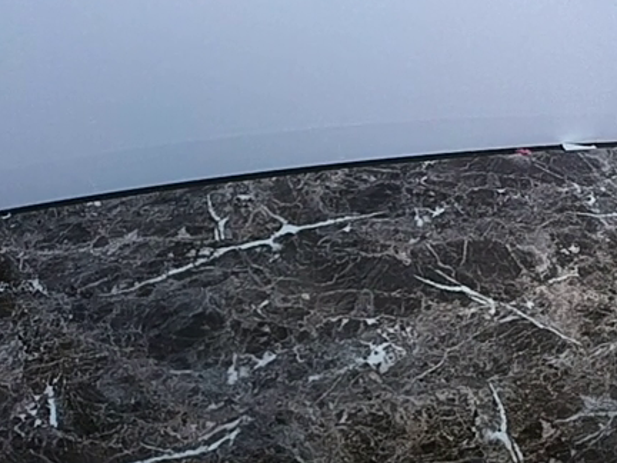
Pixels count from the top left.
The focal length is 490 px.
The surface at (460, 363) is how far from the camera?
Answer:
About 38.1 centimetres
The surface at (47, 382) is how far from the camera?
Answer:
About 34.8 centimetres
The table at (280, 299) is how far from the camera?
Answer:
About 42.4 centimetres
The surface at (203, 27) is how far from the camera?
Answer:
About 44.4 centimetres
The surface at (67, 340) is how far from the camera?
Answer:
About 37.9 centimetres
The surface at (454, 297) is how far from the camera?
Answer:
About 43.1 centimetres
